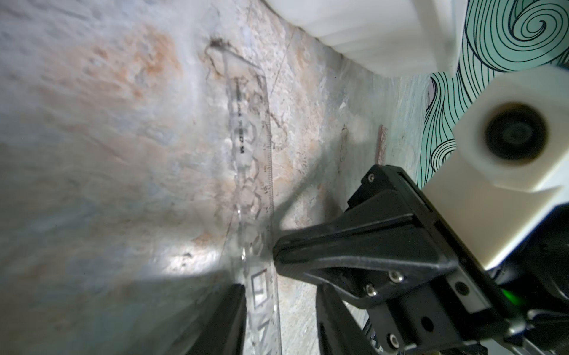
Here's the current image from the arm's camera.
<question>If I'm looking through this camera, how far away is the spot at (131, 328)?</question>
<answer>Estimated at 6.6 centimeters.</answer>
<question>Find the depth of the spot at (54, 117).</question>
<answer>I'd estimate 4.8 centimeters.</answer>
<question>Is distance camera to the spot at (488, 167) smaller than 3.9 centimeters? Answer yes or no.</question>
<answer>no</answer>
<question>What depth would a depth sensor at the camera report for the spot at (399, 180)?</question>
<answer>Looks like 14.3 centimeters.</answer>
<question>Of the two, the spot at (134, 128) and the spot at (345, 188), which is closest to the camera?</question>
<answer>The spot at (134, 128) is closest.</answer>
